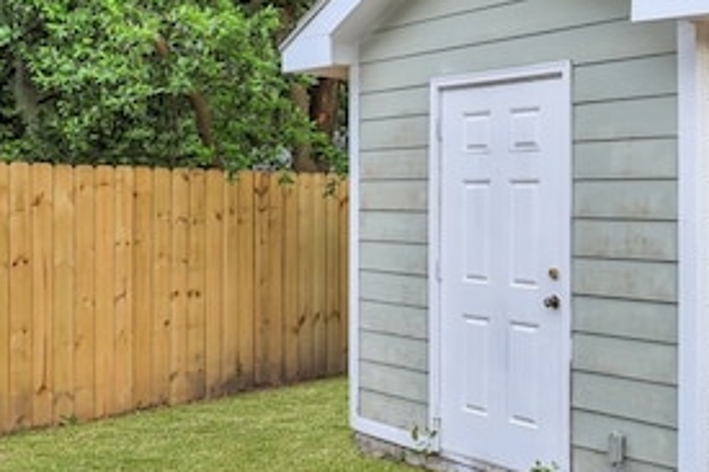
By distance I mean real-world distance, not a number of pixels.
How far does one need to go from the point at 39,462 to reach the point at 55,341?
951 mm

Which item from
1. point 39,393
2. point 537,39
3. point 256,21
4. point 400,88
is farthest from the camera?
point 256,21

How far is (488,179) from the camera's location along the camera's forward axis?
405 centimetres

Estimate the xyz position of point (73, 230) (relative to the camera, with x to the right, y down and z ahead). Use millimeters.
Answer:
(-1669, -41, 5524)

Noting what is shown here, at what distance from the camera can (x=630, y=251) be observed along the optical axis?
3.46 meters

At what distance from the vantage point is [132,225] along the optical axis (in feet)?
18.9

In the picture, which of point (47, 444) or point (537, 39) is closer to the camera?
point (537, 39)

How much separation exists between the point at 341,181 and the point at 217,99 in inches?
44.5

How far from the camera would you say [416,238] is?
4473mm

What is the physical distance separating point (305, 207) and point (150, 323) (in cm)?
147

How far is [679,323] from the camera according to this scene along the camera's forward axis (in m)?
3.28

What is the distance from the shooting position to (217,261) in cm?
618

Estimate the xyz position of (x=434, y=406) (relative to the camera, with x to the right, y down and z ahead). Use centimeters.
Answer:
(41, 85, 438)

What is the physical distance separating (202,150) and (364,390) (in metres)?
2.81

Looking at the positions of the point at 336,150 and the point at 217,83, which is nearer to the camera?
the point at 217,83

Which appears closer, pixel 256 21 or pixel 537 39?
pixel 537 39

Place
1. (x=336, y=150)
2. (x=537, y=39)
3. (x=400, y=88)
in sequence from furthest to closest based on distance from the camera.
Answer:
(x=336, y=150), (x=400, y=88), (x=537, y=39)

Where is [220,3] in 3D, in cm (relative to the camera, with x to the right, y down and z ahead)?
(-93, -166, 629)

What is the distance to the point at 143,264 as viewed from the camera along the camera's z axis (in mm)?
5820

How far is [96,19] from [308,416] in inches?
116

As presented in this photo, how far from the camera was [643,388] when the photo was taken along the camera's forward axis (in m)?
3.42

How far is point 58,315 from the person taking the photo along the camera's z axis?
548 centimetres

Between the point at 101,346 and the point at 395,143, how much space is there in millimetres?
2365
